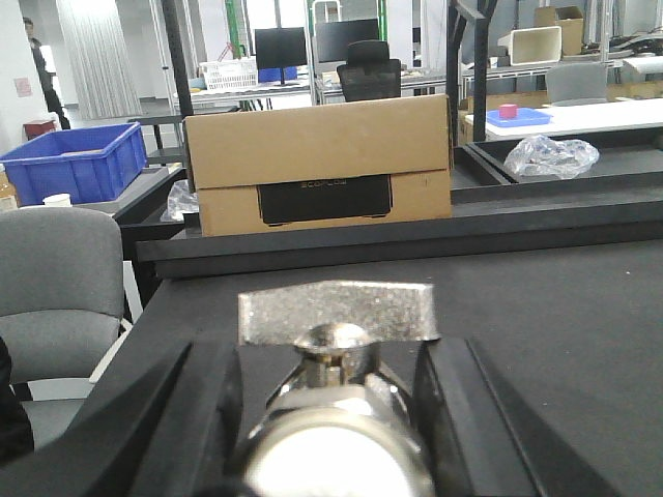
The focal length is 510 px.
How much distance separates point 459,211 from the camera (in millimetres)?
1068

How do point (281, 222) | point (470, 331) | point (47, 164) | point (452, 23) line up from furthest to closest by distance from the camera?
1. point (452, 23)
2. point (47, 164)
3. point (281, 222)
4. point (470, 331)

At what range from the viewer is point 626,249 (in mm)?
903

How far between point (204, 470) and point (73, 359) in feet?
4.01

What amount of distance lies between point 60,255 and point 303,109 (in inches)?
26.25

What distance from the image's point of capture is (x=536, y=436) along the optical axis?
8.0 cm

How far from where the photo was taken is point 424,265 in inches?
35.88

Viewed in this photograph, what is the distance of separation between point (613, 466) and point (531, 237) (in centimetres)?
50.2

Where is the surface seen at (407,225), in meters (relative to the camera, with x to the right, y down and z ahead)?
(0.155, -0.001, 0.906)

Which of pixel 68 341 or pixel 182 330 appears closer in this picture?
pixel 182 330

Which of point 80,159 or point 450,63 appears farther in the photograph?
point 450,63

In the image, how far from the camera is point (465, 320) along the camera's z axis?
0.74 metres

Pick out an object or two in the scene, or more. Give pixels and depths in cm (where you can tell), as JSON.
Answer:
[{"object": "grey chair", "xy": [56, 280], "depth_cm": 115.3}, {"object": "blue bin", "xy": [78, 166], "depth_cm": 143.2}, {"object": "clear plastic bag", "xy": [554, 155]}, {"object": "black rail", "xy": [414, 232], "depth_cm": 91.1}, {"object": "dark conveyor", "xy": [558, 312], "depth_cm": 73.8}, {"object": "shiny valve", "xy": [338, 316], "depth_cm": 10.5}]

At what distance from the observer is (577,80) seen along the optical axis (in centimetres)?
307.2

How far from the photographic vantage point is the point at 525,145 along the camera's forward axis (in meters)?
1.68

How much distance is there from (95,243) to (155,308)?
353 mm

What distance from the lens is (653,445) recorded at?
1.656ft

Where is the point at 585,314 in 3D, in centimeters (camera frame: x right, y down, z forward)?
(37.4, 12.5, 72.7)
